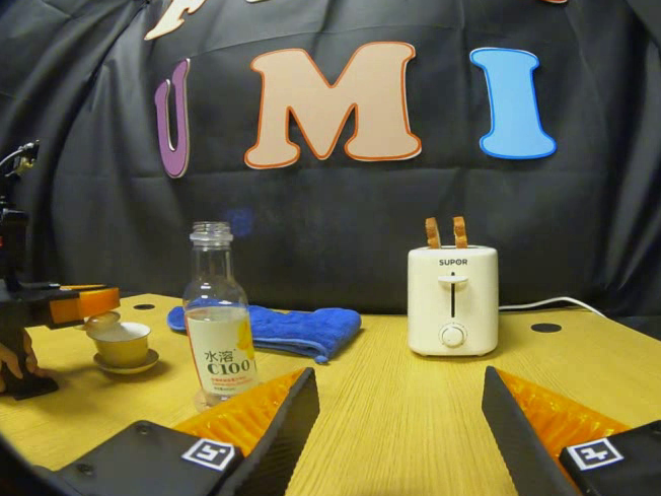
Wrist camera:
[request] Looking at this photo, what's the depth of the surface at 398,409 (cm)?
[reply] 28.0 centimeters.
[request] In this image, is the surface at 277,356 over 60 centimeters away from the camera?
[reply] No.
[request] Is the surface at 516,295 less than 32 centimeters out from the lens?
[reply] No.
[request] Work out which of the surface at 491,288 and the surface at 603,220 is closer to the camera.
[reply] The surface at 491,288.
